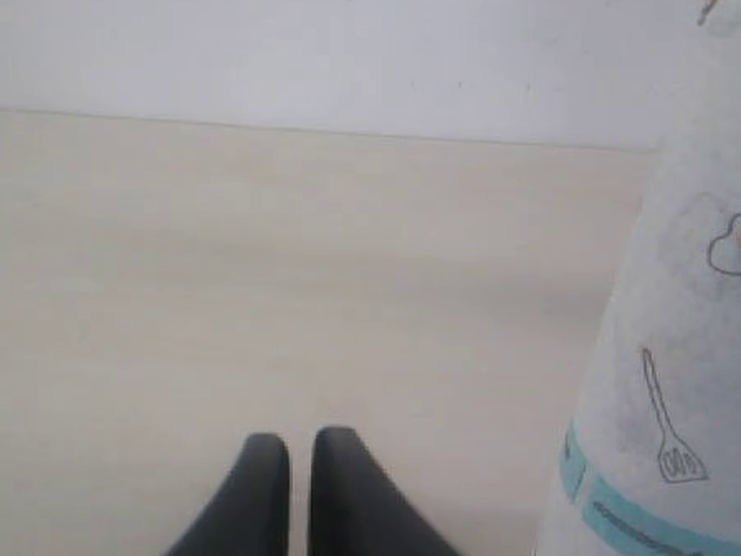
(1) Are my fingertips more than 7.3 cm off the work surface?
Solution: Yes.
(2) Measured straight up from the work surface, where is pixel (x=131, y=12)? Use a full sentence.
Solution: Measured up from the work surface, pixel (x=131, y=12) is at 8.8 cm.
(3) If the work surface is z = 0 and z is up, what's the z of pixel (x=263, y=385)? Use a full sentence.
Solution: Relative to the work surface, the height of pixel (x=263, y=385) is 0.0 cm.
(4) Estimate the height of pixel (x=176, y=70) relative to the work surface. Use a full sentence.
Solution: Relative to the work surface, the height of pixel (x=176, y=70) is 4.5 cm.
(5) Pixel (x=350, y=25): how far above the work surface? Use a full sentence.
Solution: Pixel (x=350, y=25) is 8.8 cm above the work surface.
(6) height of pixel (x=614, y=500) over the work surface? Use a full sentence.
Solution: Pixel (x=614, y=500) is 7.8 cm above the work surface.
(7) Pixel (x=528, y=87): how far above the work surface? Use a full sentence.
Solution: Measured up from the work surface, pixel (x=528, y=87) is at 4.8 cm.
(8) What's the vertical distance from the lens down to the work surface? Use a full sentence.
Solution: The lens's height over the work surface is 26.5 cm.
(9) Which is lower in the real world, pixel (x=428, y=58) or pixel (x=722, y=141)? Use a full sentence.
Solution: Of pixel (x=428, y=58) and pixel (x=722, y=141), pixel (x=428, y=58) is lower.
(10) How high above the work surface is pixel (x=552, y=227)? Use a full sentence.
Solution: Pixel (x=552, y=227) is 0.0 cm above the work surface.
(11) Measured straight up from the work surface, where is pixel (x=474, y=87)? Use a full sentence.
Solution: Relative to the work surface, the height of pixel (x=474, y=87) is 4.6 cm.
